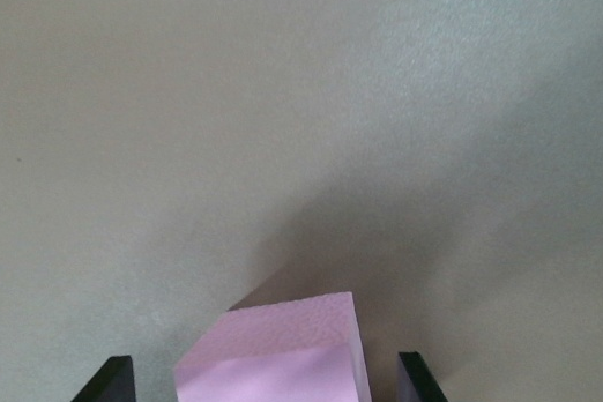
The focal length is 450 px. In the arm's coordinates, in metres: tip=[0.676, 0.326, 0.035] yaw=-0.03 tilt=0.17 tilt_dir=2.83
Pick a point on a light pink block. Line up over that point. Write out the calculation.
Light pink block: pixel (273, 385)
Going straight down, the gripper lands at: (268, 359)
Error right in the picture ≈ 0.007 m
Error up in the picture ≈ 0.003 m
Picture right, in the arm's axes = (cos(yaw), sin(yaw)) = (cos(-0.03), sin(-0.03)) = (1.000, -0.030)
Picture up, in the arm's axes = (-sin(yaw), cos(yaw)) = (0.030, 1.000)
Move = error right × picture right + error up × picture up = 0.007 × (1.000, -0.030) + 0.003 × (0.030, 1.000) = (0.007, 0.003) m
Target = tip + move = (0.676, 0.326) + (0.007, 0.003) = (0.683, 0.329) m
Distance to move = √(0.007² + 0.003²) = 0.008 m
Lined up before moving (within 0.02 m)? 0.008 < 0.02, so yes
